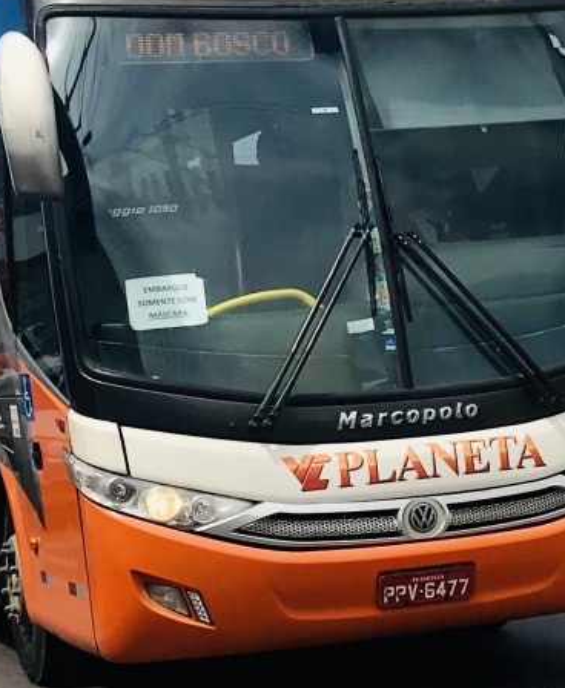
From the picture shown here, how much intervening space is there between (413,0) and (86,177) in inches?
68.5

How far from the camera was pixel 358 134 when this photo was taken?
7761 millimetres

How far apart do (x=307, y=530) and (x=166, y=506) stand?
0.57 meters

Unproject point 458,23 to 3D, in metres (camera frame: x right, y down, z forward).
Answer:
(0.80, -1.45, 8.20)

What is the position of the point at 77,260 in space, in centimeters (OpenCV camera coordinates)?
(-86, -35, 754)

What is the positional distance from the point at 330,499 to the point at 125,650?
1052mm

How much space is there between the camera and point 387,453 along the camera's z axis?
7307 mm

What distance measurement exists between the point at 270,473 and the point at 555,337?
142 cm

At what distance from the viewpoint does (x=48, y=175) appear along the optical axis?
721 centimetres

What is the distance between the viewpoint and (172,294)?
7439 mm

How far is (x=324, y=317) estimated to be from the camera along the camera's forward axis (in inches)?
291

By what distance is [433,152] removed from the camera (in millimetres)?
7836

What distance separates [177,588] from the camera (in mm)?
7276

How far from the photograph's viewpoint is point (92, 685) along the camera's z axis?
9046 mm

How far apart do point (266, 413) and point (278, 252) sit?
740mm

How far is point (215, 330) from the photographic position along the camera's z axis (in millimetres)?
7365

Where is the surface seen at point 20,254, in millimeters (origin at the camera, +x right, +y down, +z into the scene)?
(-1183, -406, 8151)

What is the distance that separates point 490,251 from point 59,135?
1904mm
